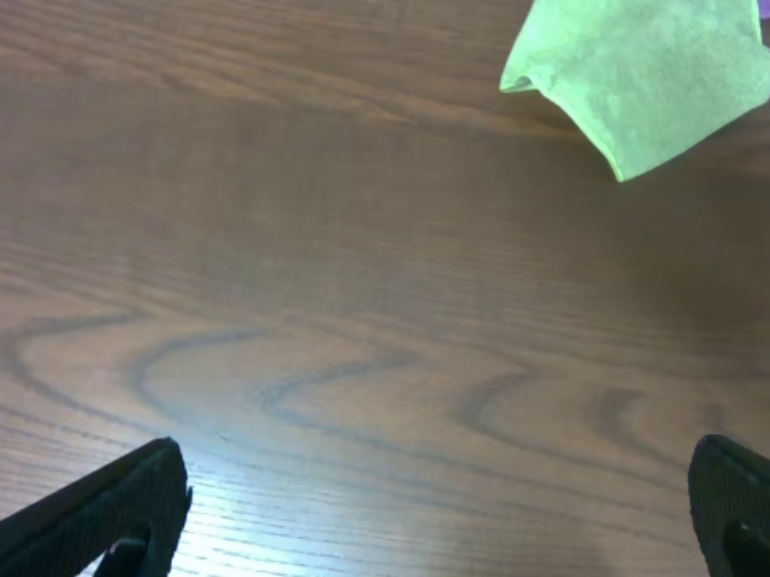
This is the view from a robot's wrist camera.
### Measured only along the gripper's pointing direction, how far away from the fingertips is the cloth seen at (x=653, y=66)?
33.3 centimetres

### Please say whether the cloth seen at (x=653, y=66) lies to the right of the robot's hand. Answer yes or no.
yes

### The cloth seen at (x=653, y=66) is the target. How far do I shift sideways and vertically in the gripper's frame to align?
15.8 centimetres right, 6.1 centimetres up

